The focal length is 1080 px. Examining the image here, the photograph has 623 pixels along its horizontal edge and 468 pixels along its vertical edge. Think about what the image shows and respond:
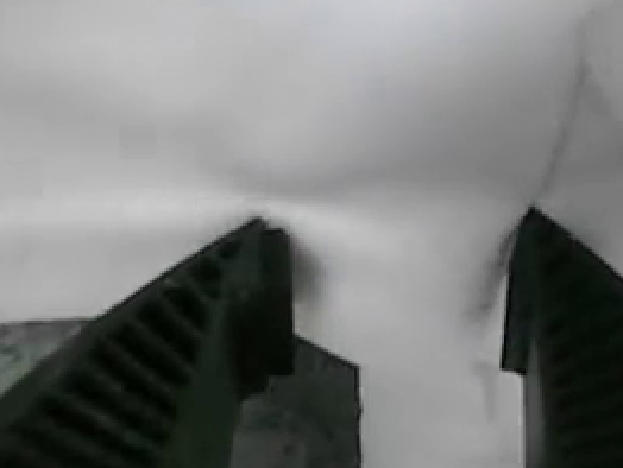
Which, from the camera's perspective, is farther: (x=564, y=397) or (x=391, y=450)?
(x=391, y=450)

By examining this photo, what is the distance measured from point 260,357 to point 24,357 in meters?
0.035

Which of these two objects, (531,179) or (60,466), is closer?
(60,466)

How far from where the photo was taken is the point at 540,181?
0.124 meters

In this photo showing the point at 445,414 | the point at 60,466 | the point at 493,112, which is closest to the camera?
the point at 60,466

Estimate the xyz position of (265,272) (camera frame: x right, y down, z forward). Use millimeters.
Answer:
(-5, 4, 122)

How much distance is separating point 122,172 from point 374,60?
1.32 inches

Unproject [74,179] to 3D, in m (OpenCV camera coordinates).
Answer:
(-0.027, -0.006, 0.127)

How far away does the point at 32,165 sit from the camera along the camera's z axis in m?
0.126

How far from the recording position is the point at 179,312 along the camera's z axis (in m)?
0.114

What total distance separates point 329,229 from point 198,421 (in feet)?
0.103

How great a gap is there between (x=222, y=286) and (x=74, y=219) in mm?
24

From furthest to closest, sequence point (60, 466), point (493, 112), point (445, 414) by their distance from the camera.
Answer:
point (445, 414), point (493, 112), point (60, 466)

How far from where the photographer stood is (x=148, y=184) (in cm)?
12.7

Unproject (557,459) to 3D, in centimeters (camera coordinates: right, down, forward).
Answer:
(2.1, 1.9, 9.4)

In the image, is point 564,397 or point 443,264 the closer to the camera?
point 564,397

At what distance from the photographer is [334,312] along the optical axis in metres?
0.135

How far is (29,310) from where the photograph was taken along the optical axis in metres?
0.136

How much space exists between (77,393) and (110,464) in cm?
1.1

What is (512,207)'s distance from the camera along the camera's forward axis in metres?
0.126

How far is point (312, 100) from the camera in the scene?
116 millimetres

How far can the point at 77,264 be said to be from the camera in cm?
13.3

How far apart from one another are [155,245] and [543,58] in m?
0.051
